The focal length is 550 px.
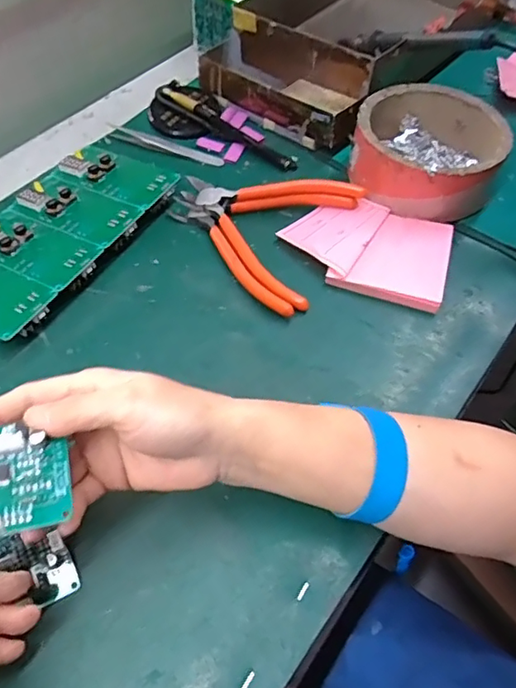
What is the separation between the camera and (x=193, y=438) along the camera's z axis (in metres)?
0.26

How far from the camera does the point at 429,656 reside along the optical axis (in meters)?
0.42

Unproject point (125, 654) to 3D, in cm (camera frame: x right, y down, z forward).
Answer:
(-6.8, 15.9, 27.8)

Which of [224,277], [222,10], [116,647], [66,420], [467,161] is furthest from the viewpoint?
[222,10]

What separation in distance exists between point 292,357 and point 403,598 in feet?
0.80

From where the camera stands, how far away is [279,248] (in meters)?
0.44

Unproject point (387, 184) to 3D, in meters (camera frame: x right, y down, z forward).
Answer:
(0.102, -0.126, 0.437)

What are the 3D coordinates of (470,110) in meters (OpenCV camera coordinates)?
(0.181, -0.198, 0.470)

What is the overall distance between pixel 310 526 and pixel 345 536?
2.0 centimetres

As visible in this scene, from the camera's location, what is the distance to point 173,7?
0.64 metres

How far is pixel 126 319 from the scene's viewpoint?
39.5 centimetres

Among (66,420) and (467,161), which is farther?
(467,161)

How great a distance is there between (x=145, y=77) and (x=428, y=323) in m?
0.39

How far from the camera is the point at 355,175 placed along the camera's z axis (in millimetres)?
465

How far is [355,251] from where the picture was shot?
1.385 ft

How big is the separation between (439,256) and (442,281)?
0.088 feet

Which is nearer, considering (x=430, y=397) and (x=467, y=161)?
(x=430, y=397)

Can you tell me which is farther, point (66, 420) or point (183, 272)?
point (183, 272)

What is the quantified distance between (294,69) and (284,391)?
0.32 m

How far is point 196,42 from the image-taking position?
0.59 m

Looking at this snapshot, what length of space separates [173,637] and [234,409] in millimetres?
124

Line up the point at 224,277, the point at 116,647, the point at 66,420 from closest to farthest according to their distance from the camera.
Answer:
the point at 66,420 → the point at 116,647 → the point at 224,277

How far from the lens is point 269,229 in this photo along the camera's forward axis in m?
0.45
